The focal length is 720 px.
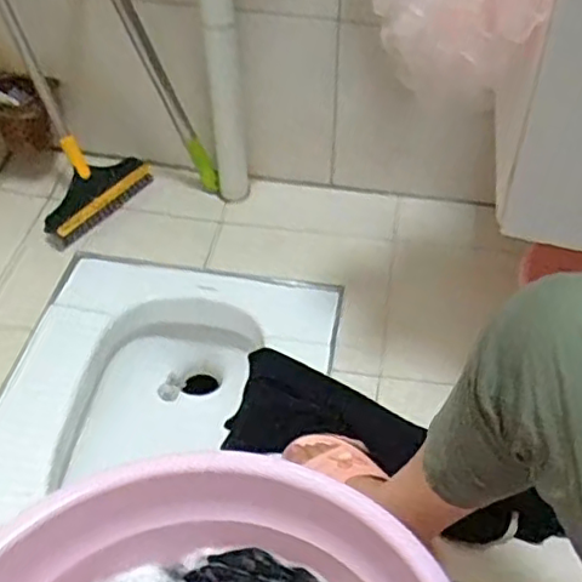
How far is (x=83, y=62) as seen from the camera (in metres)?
1.104

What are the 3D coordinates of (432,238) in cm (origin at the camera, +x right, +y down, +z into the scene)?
(22.0, -7.8, 111.8)

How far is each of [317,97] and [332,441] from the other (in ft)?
1.686

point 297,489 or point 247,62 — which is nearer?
point 297,489

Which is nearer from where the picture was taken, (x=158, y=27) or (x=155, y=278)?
(x=158, y=27)

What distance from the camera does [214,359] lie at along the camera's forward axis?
1134 millimetres

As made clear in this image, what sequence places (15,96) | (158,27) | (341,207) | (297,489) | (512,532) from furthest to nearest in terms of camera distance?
1. (341,207)
2. (15,96)
3. (158,27)
4. (512,532)
5. (297,489)

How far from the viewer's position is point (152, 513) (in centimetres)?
68.2

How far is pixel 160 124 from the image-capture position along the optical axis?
1137mm

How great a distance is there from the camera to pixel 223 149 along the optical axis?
1157 mm

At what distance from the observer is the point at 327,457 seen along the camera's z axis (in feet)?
2.744

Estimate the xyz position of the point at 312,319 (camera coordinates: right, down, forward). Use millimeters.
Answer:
(32, 44, 1051)

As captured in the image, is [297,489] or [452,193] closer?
[297,489]

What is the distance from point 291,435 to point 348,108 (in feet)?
1.613

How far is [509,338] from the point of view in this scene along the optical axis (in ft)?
1.545

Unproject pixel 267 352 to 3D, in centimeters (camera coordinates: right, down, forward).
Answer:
(-3.1, 8.8, 100.2)

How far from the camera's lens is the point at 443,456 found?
0.605 meters

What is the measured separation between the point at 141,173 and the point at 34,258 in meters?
0.223

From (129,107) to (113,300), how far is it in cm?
29.2

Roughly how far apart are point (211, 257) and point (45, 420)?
1.198 feet

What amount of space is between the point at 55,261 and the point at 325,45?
492 mm

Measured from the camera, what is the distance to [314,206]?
1.242m

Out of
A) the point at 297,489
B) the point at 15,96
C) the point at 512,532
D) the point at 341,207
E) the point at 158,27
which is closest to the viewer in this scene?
the point at 297,489
